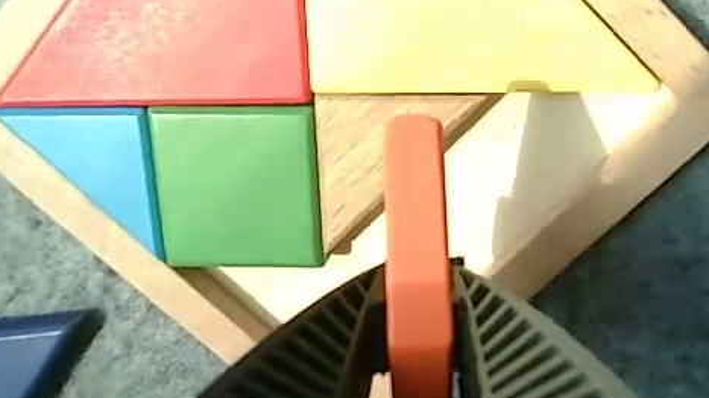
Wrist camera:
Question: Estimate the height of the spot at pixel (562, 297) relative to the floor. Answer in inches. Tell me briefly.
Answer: It's 0.0 inches up.

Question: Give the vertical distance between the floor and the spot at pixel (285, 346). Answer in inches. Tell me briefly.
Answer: It's 2.1 inches up.

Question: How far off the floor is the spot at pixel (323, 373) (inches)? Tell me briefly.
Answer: Its height is 2.3 inches.

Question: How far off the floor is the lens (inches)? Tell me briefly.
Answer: The camera is at 5.6 inches.

